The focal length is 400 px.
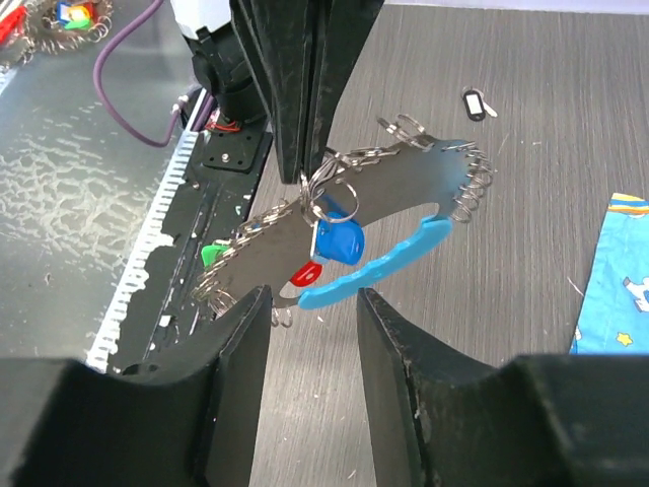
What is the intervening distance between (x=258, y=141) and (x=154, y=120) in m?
0.172

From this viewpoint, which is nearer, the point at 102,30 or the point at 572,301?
the point at 572,301

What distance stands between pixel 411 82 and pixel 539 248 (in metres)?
0.283

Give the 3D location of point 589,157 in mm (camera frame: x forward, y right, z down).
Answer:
(476, 327, -109)

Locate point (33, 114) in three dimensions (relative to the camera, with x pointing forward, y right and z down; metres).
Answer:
(0.606, -0.439, -0.206)

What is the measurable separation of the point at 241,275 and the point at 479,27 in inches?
22.36

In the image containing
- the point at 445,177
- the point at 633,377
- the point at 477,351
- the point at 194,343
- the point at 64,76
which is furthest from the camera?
the point at 64,76

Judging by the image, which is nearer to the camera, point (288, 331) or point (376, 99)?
point (288, 331)

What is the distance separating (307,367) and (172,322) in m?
0.162

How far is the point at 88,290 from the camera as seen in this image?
474mm

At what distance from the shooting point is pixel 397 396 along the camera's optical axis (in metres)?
0.074

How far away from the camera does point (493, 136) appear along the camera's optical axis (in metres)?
0.503

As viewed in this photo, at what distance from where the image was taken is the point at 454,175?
0.696 feet

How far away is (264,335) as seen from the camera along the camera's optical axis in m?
0.127

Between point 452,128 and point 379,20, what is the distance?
0.762 feet

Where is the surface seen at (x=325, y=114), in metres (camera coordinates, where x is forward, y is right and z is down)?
(0.150, 0.002, -0.051)

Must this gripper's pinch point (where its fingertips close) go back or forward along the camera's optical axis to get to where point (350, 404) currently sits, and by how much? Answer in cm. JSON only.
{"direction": "forward", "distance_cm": 24.5}

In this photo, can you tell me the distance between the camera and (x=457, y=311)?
1.378 ft

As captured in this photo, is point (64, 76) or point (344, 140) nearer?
point (344, 140)

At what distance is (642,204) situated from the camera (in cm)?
44.1

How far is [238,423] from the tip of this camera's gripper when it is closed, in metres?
0.066

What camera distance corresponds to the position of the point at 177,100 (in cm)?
58.6

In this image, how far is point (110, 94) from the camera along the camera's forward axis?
1.990 ft

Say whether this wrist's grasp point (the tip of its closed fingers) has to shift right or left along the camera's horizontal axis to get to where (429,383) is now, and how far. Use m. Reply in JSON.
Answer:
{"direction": "right", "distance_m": 0.019}

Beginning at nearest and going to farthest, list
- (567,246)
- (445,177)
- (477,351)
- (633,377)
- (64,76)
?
1. (633,377)
2. (445,177)
3. (477,351)
4. (567,246)
5. (64,76)

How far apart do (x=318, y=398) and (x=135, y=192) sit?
35.4cm

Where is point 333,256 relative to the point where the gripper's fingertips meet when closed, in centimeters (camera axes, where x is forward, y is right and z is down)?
(5.8, 0.9, -1.4)
